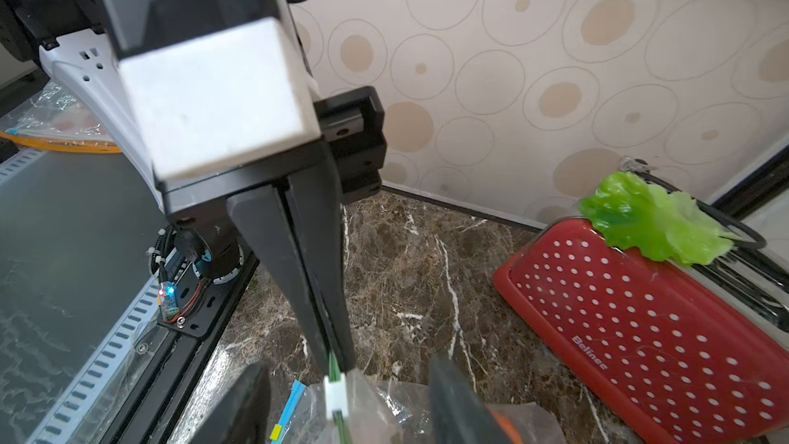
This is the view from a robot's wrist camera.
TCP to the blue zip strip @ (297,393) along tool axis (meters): 0.180
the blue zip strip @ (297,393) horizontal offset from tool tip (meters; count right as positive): -0.063
